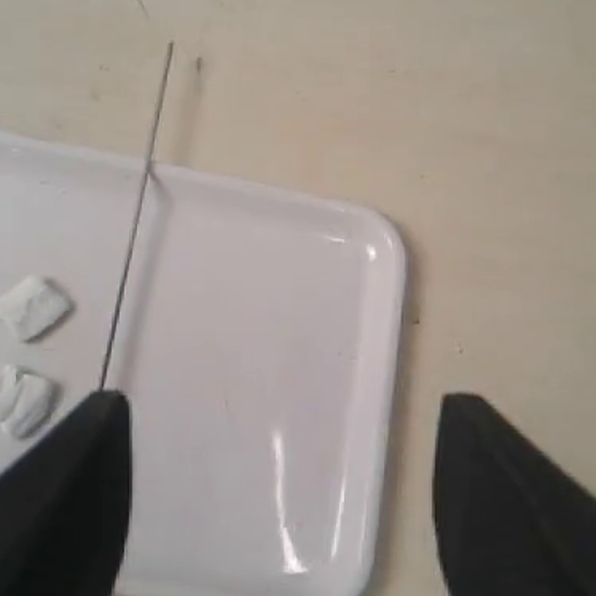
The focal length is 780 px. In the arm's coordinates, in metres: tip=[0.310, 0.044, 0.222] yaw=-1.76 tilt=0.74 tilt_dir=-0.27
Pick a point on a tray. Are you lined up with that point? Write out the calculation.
Tray: pixel (252, 364)
Going straight down, the gripper lands at: (235, 519)
Offset right in the picture: about 0.006 m
Offset up in the picture: about 0.069 m
Picture right, in the arm's axes = (cos(yaw), sin(yaw)) = (cos(-1.76), sin(-1.76)) = (-0.188, -0.982)
Picture up, in the arm's axes = (-sin(yaw), cos(yaw)) = (0.982, -0.188)
Move = offset right * picture right + offset up * picture up = 0.006 * (-0.188, -0.982) + 0.069 * (0.982, -0.188) = (0.067, -0.019) m
Target = tip + move = (0.310, 0.044) + (0.067, -0.019) = (0.377, 0.025) m
Distance to move = sqrt(0.067^2 + (-0.019)^2) = 0.070 m
Lined up (within 0.02 m)? 0.070 >= 0.02, so no
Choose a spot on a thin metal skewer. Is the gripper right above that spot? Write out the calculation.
Thin metal skewer: pixel (153, 136)
Going straight down, the gripper lands at: (235, 519)
Offset right in the picture: about -0.051 m
Offset up in the picture: about 0.193 m
Picture right, in the arm's axes = (cos(yaw), sin(yaw)) = (cos(-1.76), sin(-1.76)) = (-0.188, -0.982)
Picture up, in the arm's axes = (-sin(yaw), cos(yaw)) = (0.982, -0.188)
Move = offset right * picture right + offset up * picture up = -0.051 * (-0.188, -0.982) + 0.193 * (0.982, -0.188) = (0.199, 0.014) m
Target = tip + move = (0.310, 0.044) + (0.199, 0.014) = (0.509, 0.058) m
Distance to move = sqrt(0.199^2 + 0.014^2) = 0.199 m
Lined up (within 0.02 m)? 0.199 >= 0.02, so no
